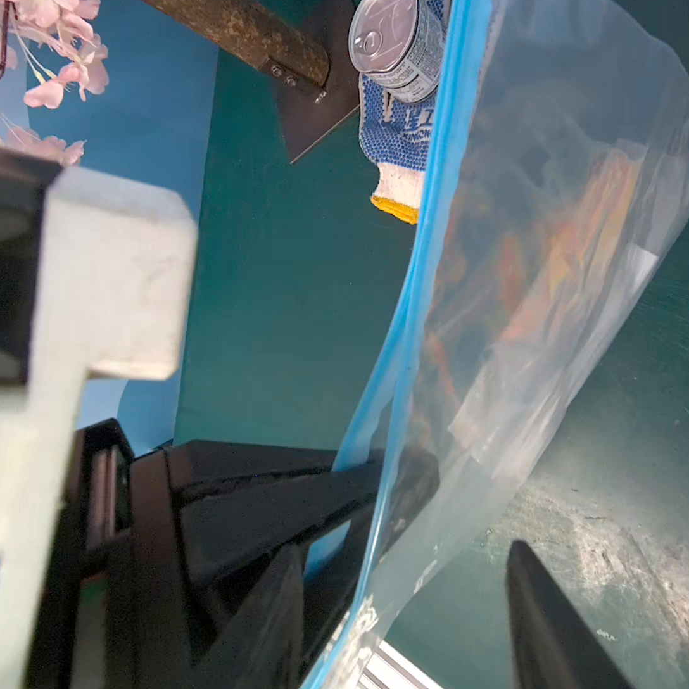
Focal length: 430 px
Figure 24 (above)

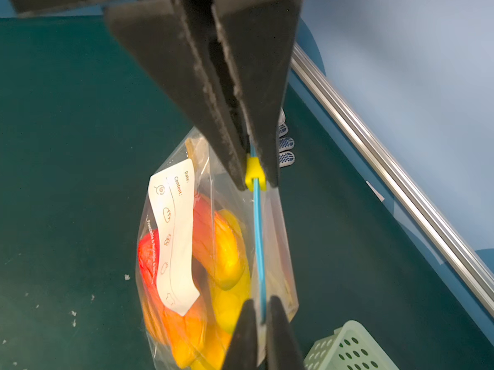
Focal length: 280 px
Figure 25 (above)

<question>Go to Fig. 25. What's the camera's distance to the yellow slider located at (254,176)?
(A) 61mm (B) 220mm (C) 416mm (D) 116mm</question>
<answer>D</answer>
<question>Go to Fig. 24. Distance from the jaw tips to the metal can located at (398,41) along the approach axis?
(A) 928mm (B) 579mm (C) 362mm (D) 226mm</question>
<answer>C</answer>
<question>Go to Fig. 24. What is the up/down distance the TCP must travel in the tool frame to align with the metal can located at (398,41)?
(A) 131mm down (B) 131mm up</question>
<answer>B</answer>
